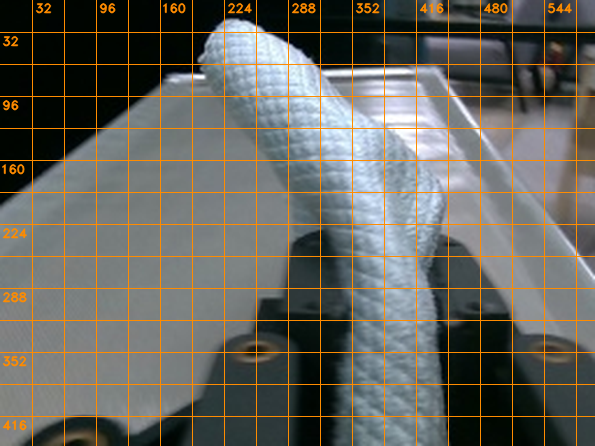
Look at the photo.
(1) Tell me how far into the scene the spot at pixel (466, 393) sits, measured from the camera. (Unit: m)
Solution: Around 0.07 metres
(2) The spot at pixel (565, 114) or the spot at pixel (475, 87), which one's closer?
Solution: The spot at pixel (565, 114)
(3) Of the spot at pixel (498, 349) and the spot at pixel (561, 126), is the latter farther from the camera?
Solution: Yes
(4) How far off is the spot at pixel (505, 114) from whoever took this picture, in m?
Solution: Around 3.15 metres
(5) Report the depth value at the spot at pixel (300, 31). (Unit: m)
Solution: Around 1.43 metres
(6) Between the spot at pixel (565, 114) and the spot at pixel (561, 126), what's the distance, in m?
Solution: Around 0.29 metres
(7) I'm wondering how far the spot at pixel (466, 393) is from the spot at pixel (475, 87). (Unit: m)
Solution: Around 4.01 metres
